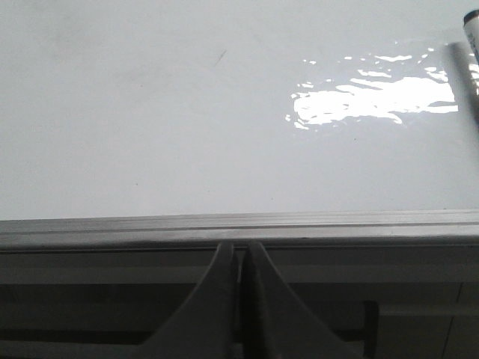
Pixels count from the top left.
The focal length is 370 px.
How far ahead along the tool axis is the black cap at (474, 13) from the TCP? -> Still 183 millimeters.
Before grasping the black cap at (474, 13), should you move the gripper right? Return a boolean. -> True
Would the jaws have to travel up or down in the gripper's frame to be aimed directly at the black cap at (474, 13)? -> Move the gripper up.
